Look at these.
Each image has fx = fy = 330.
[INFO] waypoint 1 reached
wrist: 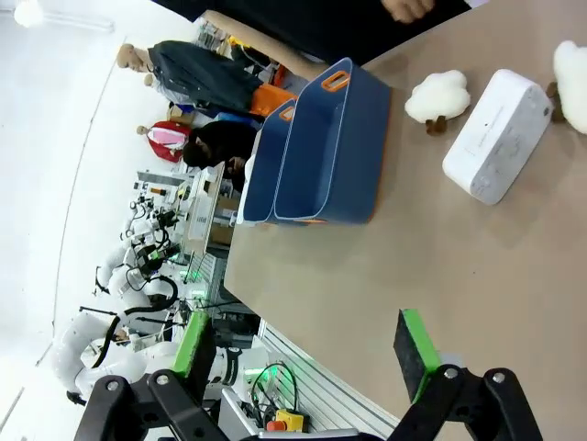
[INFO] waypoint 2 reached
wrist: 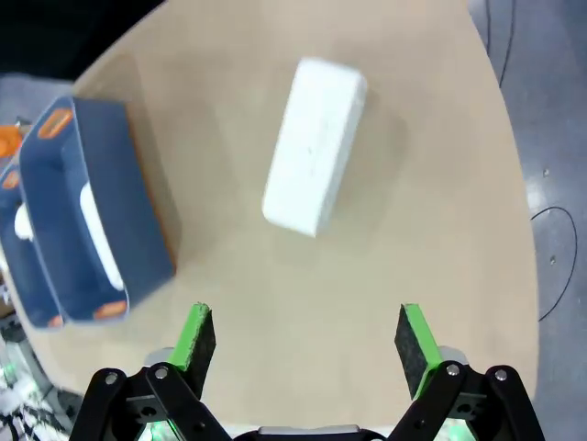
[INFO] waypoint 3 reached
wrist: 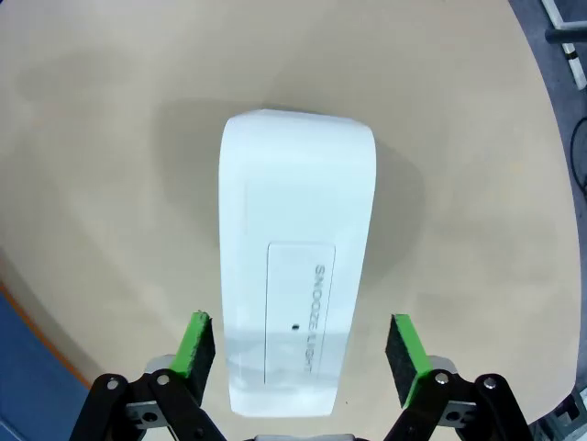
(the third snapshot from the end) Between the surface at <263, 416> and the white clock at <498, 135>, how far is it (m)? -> about 1.02 meters
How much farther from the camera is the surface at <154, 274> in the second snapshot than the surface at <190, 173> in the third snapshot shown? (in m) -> 0.21 meters
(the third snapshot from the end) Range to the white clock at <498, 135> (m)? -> about 0.26 meters
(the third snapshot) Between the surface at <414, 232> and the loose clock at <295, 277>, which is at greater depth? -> the surface at <414, 232>
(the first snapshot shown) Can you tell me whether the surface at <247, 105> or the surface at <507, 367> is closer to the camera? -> the surface at <507, 367>
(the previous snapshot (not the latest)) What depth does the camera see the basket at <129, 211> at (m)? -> about 0.36 meters
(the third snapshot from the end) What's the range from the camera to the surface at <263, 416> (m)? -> about 0.95 meters
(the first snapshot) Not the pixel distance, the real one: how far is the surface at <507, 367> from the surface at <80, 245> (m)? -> about 5.03 meters
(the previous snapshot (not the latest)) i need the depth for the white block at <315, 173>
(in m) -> about 0.25 meters
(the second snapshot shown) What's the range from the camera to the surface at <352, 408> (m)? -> about 0.38 meters
